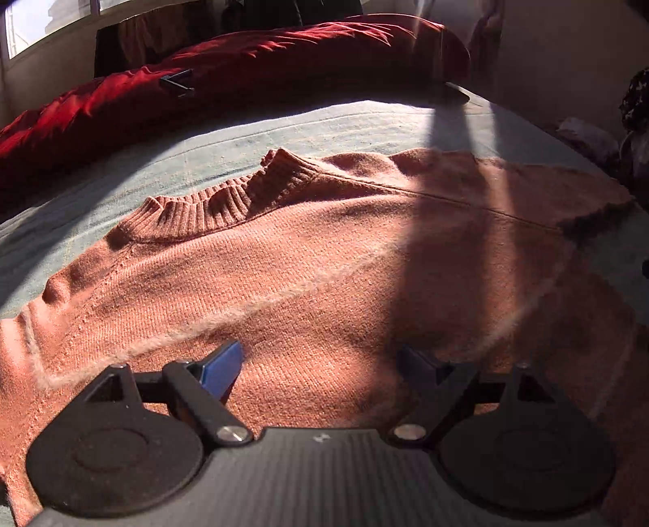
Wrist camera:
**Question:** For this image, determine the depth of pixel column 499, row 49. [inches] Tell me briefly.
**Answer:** Around 46.2 in.

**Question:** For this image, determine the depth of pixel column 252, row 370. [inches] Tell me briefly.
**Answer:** Around 5.7 in.

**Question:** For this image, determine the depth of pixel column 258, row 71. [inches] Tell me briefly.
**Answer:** Around 18.3 in.

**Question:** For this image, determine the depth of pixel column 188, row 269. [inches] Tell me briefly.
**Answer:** Around 7.8 in.

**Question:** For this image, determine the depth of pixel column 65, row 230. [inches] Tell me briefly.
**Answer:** Around 10.4 in.

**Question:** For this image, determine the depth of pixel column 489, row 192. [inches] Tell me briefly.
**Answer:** Around 9.9 in.

